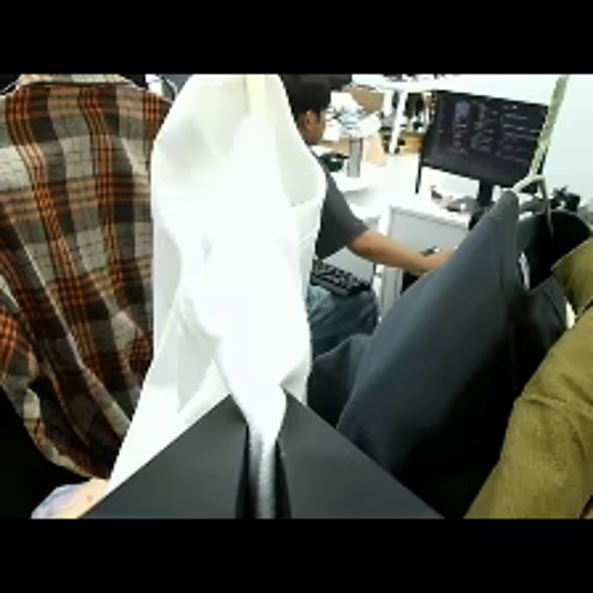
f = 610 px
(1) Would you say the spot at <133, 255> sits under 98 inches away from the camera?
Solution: Yes.
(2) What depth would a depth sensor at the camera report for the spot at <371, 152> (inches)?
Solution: Approximately 166.5 inches.
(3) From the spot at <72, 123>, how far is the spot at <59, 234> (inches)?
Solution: Approximately 6.6 inches.
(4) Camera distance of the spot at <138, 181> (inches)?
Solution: Approximately 39.3 inches.
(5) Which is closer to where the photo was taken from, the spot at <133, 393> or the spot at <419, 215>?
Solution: The spot at <133, 393>.
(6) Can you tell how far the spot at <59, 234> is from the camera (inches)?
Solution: Approximately 35.9 inches.
